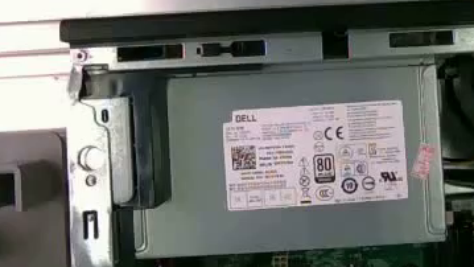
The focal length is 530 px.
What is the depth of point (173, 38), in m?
0.215
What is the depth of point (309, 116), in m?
0.224
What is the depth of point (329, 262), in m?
0.364
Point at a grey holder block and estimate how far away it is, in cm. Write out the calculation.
Location: (19, 187)
Opposite edges: (13, 163), (16, 211)
Size in the image = sqrt((16 - 13)**2 + (211 - 163)**2) = 48 px
True size ~ 3.0 cm
Depth = focal length * true size / size in the image = 530 * 3.0 / 48 = 33.1 cm
